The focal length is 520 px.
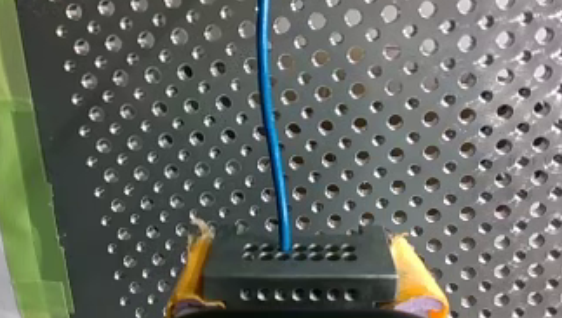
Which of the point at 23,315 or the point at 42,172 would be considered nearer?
the point at 42,172

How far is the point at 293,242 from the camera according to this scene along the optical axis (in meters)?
0.13

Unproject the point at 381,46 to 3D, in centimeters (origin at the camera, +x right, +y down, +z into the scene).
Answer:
(5.6, -6.3, 29.6)

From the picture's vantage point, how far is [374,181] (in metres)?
0.32

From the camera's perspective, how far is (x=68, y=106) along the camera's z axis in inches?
12.99

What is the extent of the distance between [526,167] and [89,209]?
274 millimetres

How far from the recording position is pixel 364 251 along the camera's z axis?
125 millimetres

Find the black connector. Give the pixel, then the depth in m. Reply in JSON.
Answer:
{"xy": [300, 270], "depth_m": 0.118}

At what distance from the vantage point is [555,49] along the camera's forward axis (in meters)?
0.28

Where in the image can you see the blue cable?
[268, 119]

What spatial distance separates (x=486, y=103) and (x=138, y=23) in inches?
8.05

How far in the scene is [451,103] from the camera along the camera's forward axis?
0.30 metres

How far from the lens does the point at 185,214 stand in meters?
0.34

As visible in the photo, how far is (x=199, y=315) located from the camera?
0.09 metres

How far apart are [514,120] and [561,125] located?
0.03 m

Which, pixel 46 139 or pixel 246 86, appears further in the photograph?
pixel 46 139

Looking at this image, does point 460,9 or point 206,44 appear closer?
point 460,9

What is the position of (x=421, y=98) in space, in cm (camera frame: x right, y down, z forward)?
(8.1, -3.5, 30.1)

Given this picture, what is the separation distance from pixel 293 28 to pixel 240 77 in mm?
41
